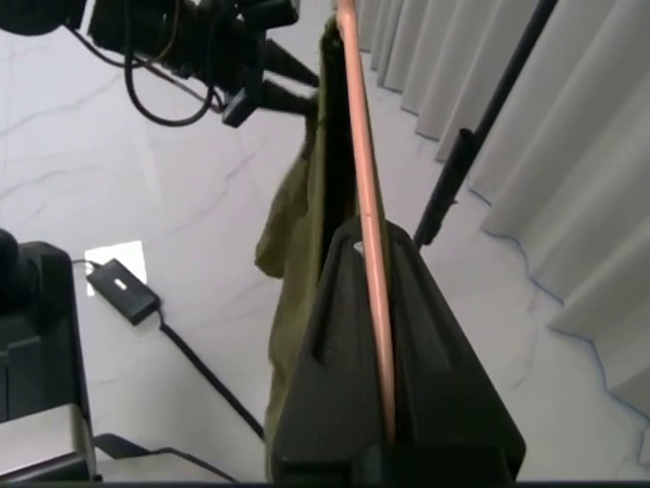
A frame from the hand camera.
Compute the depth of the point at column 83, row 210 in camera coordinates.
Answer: 139.6 cm from the camera.
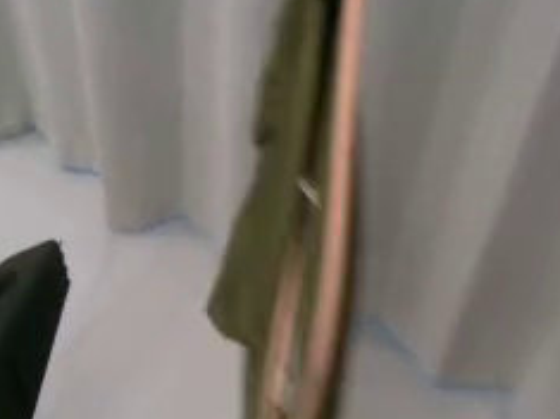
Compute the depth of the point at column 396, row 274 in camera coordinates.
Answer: 122.2 cm from the camera.
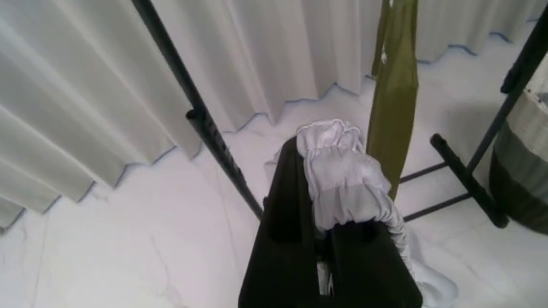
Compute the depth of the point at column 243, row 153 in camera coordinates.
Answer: 139.2 cm from the camera.
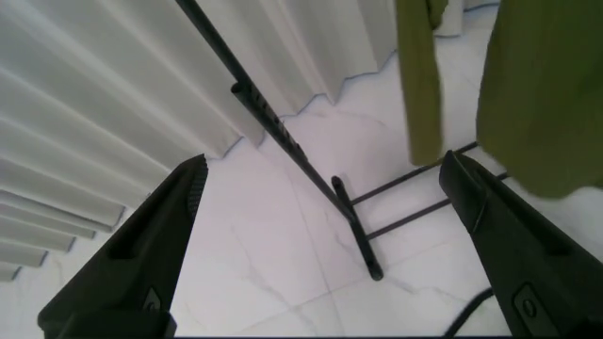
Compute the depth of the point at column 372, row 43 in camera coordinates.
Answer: 121.5 cm from the camera.
